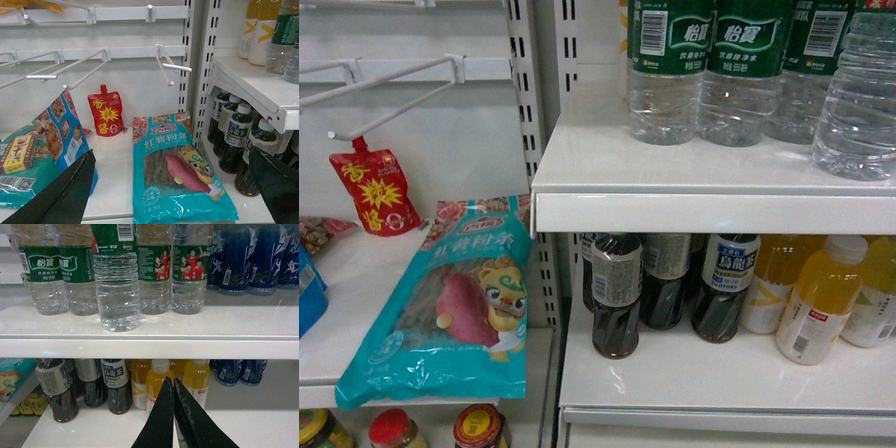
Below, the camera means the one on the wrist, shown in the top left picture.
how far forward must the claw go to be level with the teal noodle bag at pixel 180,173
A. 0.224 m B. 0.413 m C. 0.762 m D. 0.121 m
A. 0.224 m
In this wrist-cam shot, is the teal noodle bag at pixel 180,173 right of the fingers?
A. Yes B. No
A. Yes
